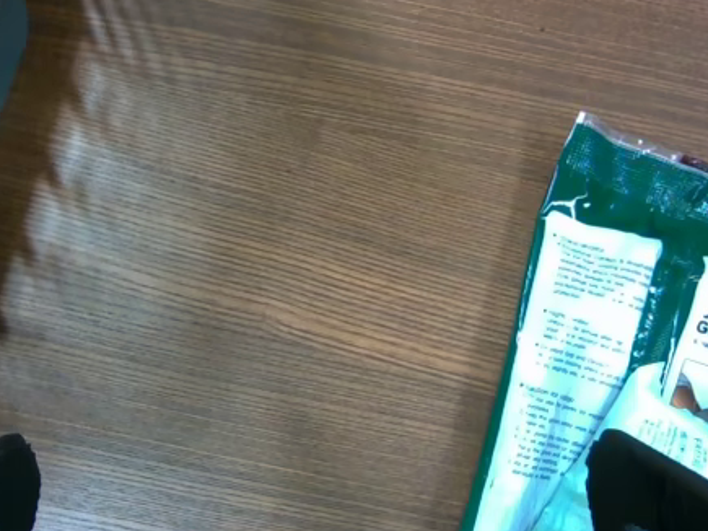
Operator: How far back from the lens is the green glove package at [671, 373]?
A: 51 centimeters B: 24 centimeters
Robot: B: 24 centimeters
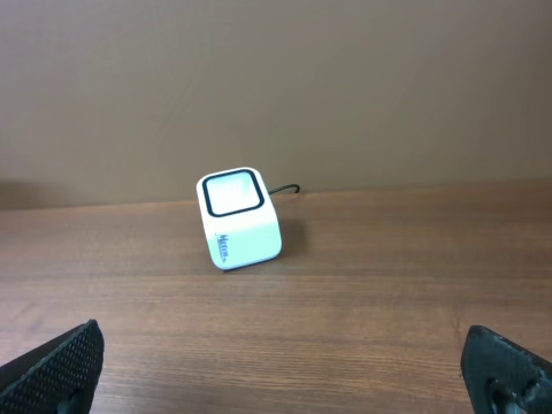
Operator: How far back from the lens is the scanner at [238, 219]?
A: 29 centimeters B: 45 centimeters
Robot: B: 45 centimeters
